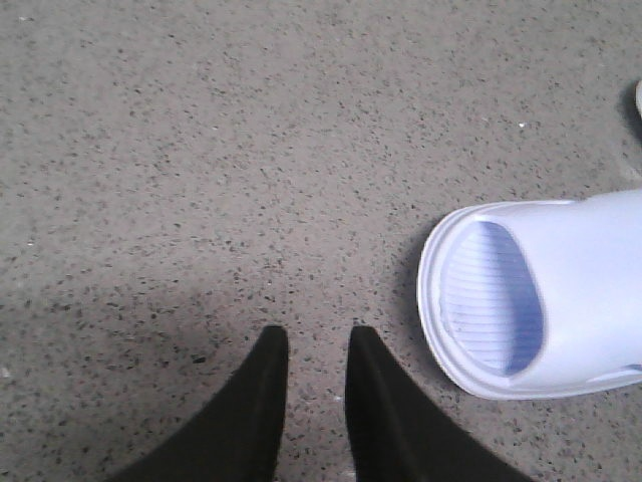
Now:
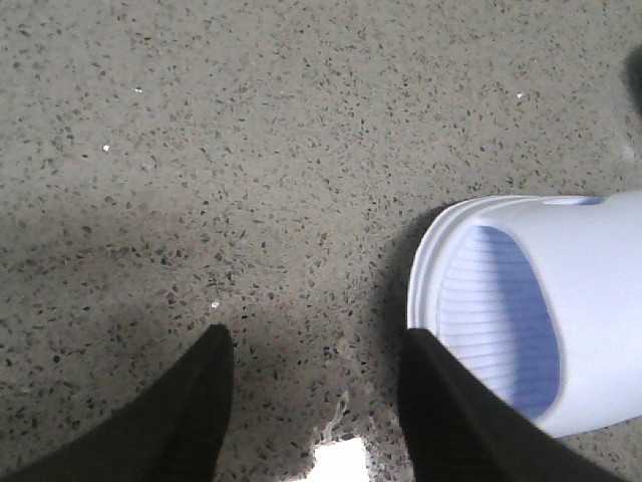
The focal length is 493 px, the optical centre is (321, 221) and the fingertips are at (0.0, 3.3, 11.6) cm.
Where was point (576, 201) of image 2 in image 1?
[566, 202]
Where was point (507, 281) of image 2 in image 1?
[507, 269]
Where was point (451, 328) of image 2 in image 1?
[457, 300]
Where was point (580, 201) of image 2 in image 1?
[569, 202]
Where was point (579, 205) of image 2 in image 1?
[568, 204]
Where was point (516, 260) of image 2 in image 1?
[514, 252]
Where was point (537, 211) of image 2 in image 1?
[529, 209]
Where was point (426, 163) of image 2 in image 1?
[440, 178]
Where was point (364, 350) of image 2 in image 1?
[386, 322]
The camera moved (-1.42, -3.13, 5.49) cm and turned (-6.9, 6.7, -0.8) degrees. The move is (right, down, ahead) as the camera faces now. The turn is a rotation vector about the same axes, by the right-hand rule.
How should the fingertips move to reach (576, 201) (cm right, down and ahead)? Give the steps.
Same point in image 1: (566, 202)
Lens distortion: small
With the camera's turn undone = (566, 202) rotated by (6.9, -6.7, 0.8) degrees = (501, 147)
Disparity in x = 501 - 576 = -75 px
Pixels from centre = 501 - 321 = 180 px
Depth = (focal length · move right - pixels from centre · move ahead) / disparity = (493 · (-1.42) - 180 · 5.49) / (-75) = (-700.06 - 988.2) / (-75) = -1688.26 / (-75) = 22.5 cm
Right of the camera = (x - centre x) · depth / focal length = (576 - 321) · 22.5 / 493 = 11.6 cm
Down from the camera = (y - centre y) · depth / focal length = (201 - 221) · 22.5 / 493 = -0.9 cm
From the fingertips = (right, down, depth) - fingertips = (11.6, -0.9, 22.5) - (0.0, 3.3, 11.6) = (11.6, -4.2, 10.9) cm
Would closing now pinch that exact spot? no
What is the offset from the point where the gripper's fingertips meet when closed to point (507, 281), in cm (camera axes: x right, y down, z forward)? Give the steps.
Same point in image 1: (507, 269)
Lens distortion: small
With the camera's turn undone = (507, 269) rotated by (6.9, -6.7, 0.8) degrees = (443, 211)
Disparity in y = 211 - 281 = -70 px
Pixels from centre = 211 - 221 = -10 px
Depth = (focal length · move down - pixels from centre · move ahead) / disparity = (493 · (-3.13) - (-10) · 5.49) / (-70) = (-1543.09 - (-54.9)) / (-70) = -1488.19 / (-70) = 21.3 cm
Right of the camera = (x - centre x) · depth / focal length = (507 - 321) · 21.3 / 493 = 8.0 cm
Down from the camera = (y - centre y) · depth / focal length = (281 - 221) · 21.3 / 493 = 2.6 cm
From the fingertips = (right, down, depth) - fingertips = (8.0, 2.6, 21.3) - (0.0, 3.3, 11.6) = (8.0, -0.7, 9.7) cm
Would closing now pinch that exact spot? no
